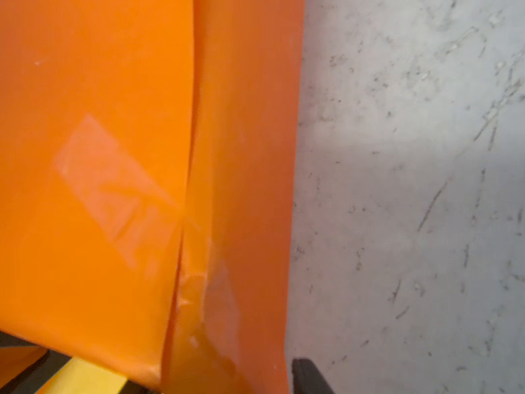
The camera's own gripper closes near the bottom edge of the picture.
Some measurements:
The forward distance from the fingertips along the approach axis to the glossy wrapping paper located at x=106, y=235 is 13 millimetres.
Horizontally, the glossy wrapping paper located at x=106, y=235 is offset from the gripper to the left.
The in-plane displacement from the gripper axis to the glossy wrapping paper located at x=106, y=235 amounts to 32 millimetres to the left and 37 millimetres up.
